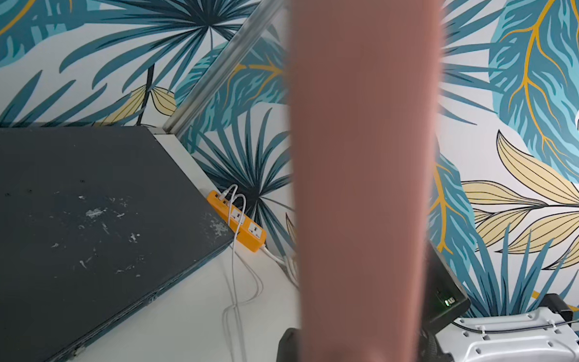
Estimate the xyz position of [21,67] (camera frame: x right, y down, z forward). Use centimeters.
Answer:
(-36.8, -14.9, 52.4)

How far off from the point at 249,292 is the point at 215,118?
0.42 meters

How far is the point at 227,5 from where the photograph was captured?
0.70m

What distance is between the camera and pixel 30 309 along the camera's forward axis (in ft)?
1.26

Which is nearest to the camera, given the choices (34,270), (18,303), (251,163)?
(18,303)

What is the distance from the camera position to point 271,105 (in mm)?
812

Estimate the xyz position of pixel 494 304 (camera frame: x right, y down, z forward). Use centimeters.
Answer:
(46.6, 26.3, 67.4)

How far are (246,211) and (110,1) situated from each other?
50.1 centimetres

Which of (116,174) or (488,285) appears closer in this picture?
(116,174)

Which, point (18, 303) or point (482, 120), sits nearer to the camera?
point (18, 303)

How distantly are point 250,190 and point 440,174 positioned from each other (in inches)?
18.57

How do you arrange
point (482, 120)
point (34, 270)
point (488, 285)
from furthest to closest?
point (488, 285)
point (482, 120)
point (34, 270)

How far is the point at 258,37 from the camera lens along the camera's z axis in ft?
2.62

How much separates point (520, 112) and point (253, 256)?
0.64 meters

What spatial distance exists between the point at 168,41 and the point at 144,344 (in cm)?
49.8

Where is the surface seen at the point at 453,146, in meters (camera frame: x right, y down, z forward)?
(0.360, -0.070, 0.660)

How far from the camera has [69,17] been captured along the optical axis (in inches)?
20.14

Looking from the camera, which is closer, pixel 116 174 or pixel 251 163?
pixel 116 174

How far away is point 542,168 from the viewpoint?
1.958ft

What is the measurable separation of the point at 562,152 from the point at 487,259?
0.26 metres

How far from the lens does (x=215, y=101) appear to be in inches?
34.17

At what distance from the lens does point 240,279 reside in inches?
26.89

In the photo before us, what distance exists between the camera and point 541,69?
1.878 ft
